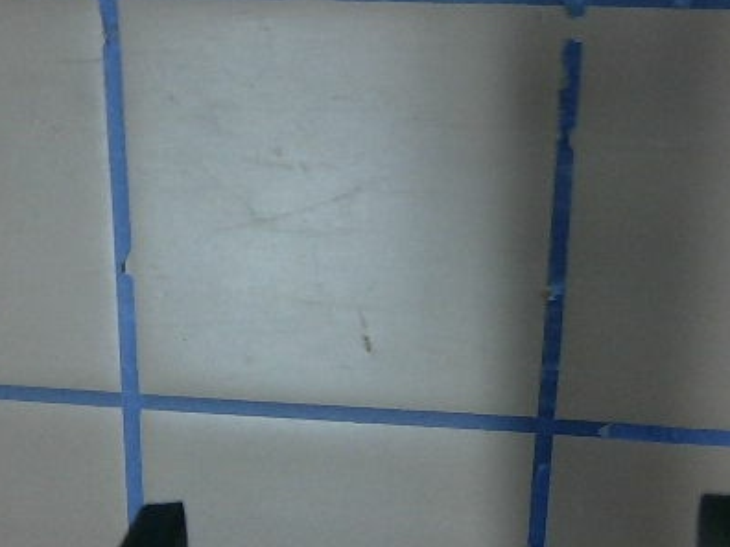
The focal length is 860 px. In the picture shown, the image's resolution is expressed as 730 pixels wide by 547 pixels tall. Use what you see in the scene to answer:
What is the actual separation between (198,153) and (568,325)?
22.0cm

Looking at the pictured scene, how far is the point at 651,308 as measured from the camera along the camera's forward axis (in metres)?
0.464

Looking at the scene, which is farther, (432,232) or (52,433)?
(52,433)

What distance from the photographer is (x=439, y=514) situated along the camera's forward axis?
517 millimetres

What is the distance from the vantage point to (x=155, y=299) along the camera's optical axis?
48.6cm

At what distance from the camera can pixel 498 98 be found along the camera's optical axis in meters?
0.432

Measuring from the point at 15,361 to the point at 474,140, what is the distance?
0.958 feet

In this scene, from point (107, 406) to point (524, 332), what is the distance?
243 millimetres

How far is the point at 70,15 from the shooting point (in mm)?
436

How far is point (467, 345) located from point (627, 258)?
9.8 centimetres

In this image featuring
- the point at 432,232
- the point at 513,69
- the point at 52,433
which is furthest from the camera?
the point at 52,433

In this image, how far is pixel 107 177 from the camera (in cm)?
46.4

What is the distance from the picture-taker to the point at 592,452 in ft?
1.622

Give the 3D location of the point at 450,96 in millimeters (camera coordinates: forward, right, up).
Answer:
(434, 44, 90)

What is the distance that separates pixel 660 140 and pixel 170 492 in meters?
0.344

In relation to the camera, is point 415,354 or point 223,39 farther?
point 415,354

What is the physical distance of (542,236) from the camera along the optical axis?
0.455 metres

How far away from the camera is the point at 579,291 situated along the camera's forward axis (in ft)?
1.523

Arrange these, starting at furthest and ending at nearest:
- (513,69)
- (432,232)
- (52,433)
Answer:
(52,433)
(432,232)
(513,69)

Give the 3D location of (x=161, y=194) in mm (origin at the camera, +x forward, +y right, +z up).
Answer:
(465, -110, 43)

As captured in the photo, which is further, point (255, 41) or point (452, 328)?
point (452, 328)

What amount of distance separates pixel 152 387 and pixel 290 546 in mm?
128

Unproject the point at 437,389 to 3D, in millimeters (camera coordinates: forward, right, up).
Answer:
(491, 41, -65)
